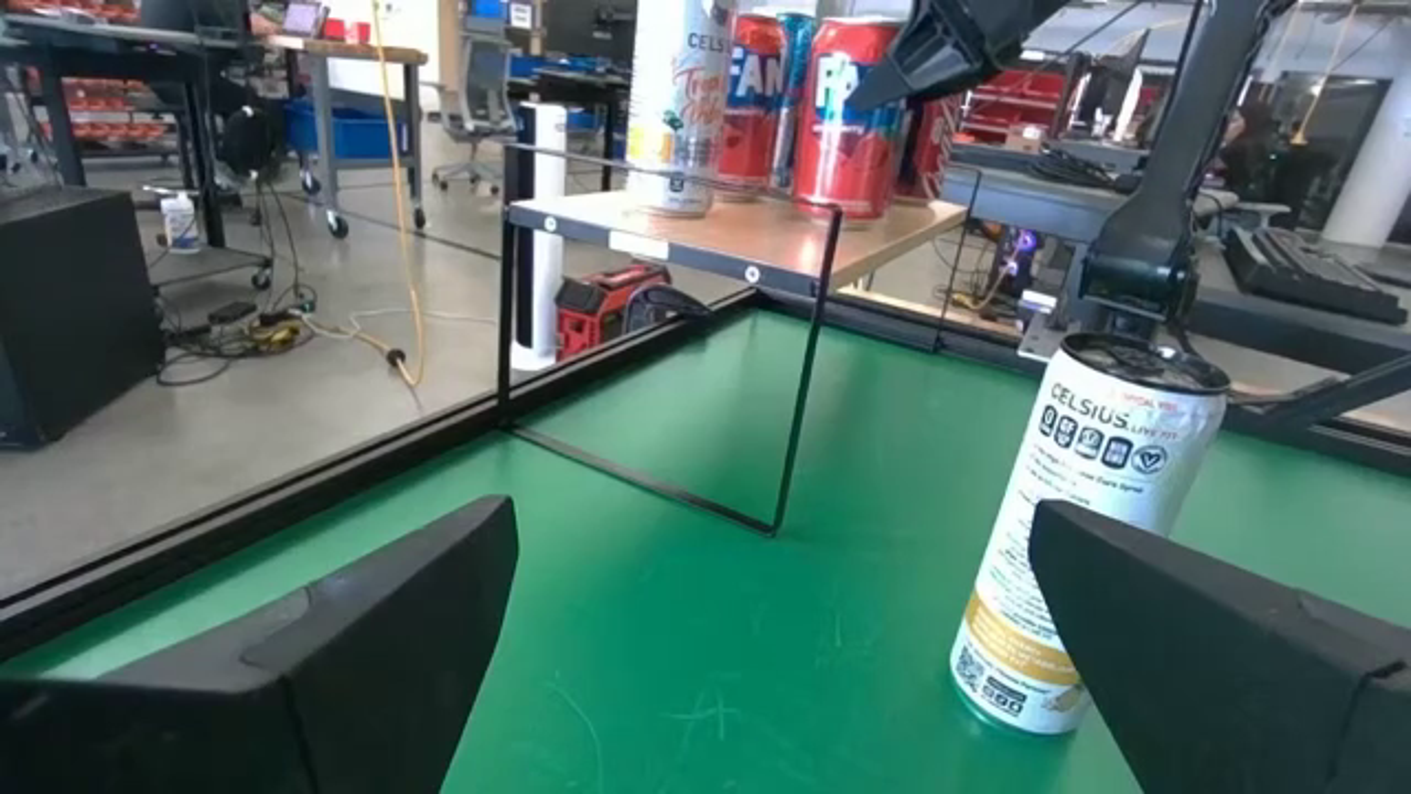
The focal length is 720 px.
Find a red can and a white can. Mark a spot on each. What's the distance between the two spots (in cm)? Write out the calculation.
Red can: at (849, 142), depth ≈ 45.4 cm
White can: at (688, 51), depth ≈ 38.8 cm
Gap across the image ≈ 10.4 cm
Depth gap = 45.4 − 38.8 = 6.6 cm
Distance = √(gap across the image² + depth gap²) = √(10.4² + 6.6²) = 12.3 cm
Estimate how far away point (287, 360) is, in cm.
252.9
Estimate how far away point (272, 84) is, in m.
3.59
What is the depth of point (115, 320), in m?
2.11
